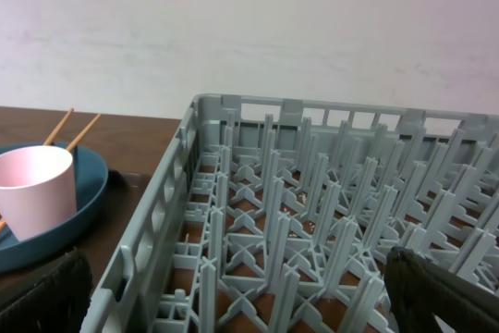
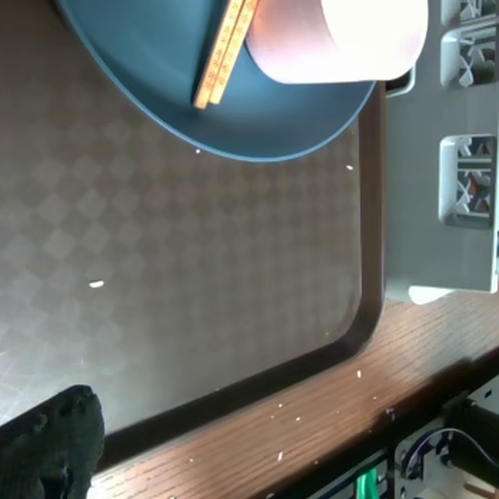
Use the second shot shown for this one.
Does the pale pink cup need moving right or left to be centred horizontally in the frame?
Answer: left
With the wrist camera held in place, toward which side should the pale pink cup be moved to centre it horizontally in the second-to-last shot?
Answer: right
